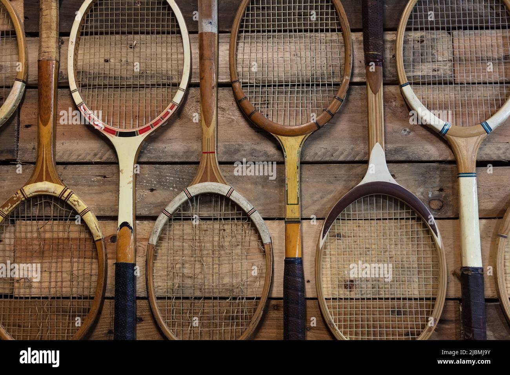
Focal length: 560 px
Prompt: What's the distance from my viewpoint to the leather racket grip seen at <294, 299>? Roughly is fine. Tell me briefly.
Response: I'd estimate 104 centimetres.

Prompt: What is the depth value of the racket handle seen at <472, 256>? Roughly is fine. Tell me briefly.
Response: That's 103 centimetres.

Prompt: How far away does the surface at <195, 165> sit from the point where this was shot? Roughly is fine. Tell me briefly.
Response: 111 centimetres from the camera.

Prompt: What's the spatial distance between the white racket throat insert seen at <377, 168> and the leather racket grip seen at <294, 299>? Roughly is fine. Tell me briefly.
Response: About 30 centimetres.

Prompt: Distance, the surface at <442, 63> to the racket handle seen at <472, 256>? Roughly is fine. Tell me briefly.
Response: Approximately 38 centimetres.

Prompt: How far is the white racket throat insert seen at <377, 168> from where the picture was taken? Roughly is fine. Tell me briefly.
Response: It's about 107 centimetres away.

